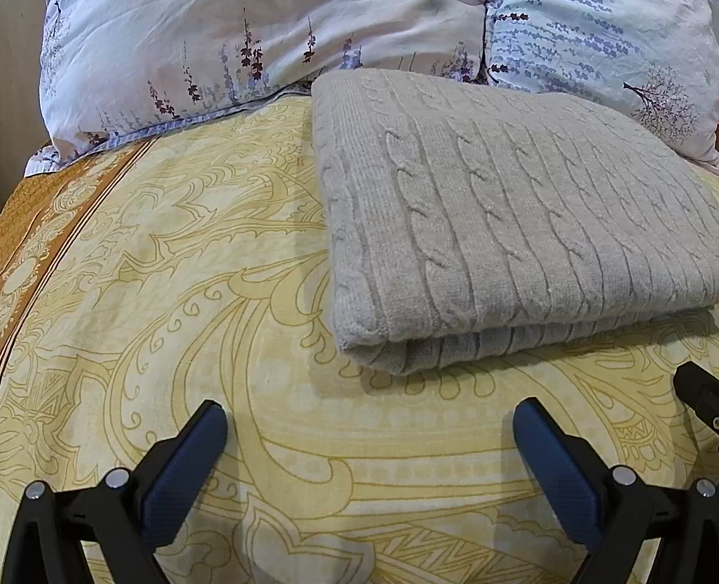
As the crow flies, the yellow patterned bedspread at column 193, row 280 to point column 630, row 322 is 21.0 centimetres.
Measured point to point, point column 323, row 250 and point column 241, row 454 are 10.0 centimetres apart.
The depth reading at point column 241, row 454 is 10.5 centimetres.
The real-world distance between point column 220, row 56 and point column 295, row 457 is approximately 32.6 centimetres.
